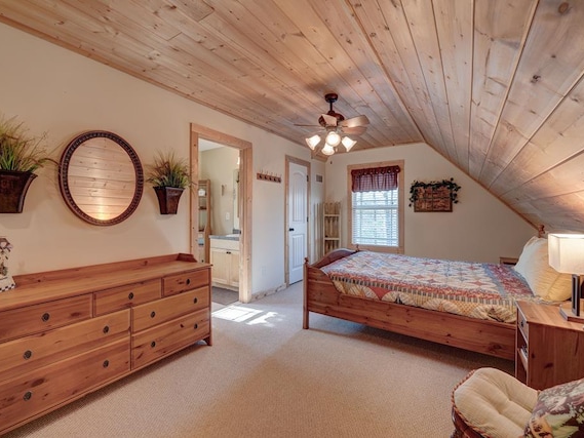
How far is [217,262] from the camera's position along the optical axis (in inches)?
192

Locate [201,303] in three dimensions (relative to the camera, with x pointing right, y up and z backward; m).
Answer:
(-0.89, -0.83, -2.74)

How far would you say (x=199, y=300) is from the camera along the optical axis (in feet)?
8.91

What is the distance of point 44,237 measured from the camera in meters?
2.11

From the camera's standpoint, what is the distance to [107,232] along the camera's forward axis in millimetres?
2457

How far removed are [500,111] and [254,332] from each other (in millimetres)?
2900

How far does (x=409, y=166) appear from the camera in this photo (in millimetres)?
5030

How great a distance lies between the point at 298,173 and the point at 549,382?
13.7 feet

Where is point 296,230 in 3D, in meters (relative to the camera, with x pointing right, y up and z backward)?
(0.08, -0.21, -5.11)

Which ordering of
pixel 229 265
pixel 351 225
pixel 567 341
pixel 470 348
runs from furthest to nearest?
pixel 351 225 > pixel 229 265 > pixel 470 348 > pixel 567 341

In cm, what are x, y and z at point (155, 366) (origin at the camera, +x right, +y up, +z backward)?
(-119, -129, -243)

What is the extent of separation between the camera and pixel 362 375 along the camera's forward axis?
231cm

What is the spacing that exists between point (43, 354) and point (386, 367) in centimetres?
251

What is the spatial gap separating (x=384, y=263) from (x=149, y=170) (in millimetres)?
2895

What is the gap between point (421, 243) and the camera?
498 cm

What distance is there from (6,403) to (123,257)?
1200 mm

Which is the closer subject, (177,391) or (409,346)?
(177,391)

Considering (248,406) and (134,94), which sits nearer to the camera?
(248,406)

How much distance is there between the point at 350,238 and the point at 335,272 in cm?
272

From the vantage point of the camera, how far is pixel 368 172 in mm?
5434

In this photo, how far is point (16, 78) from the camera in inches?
77.8

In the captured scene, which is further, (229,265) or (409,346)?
(229,265)

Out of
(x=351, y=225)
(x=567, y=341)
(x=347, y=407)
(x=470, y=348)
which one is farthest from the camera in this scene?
(x=351, y=225)
